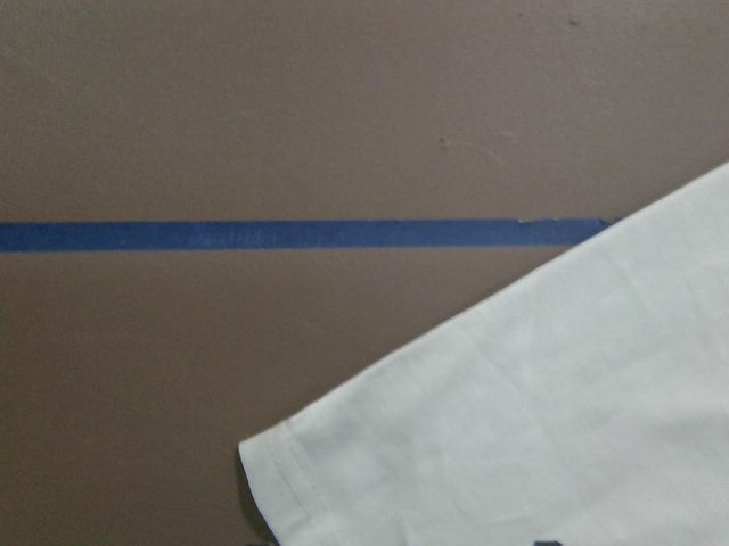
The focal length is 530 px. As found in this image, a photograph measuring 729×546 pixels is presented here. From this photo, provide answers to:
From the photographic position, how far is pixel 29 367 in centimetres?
17.1

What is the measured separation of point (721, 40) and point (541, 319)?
13.1cm

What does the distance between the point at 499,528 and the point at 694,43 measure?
193 millimetres

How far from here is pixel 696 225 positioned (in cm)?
19.6

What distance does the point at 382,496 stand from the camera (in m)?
0.18

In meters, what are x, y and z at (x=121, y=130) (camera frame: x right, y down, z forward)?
(-0.082, -0.049, 0.179)

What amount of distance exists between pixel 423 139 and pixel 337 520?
5.28 inches

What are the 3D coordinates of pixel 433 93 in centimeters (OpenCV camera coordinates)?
(2.4, -6.5, 19.0)

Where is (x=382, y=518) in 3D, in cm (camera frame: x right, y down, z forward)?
(0.6, 8.1, 17.7)

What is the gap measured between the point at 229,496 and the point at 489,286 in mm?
113

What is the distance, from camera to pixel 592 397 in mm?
187

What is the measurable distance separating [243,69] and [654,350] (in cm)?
17.6

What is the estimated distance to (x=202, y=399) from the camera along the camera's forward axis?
6.92 inches

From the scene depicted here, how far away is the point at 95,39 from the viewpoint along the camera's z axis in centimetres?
18.0

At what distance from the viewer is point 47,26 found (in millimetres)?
179

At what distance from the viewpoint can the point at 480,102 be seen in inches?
7.54

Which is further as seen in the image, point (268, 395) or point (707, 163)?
point (707, 163)

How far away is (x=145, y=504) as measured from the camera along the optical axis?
17.2cm

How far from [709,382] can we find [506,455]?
0.261ft
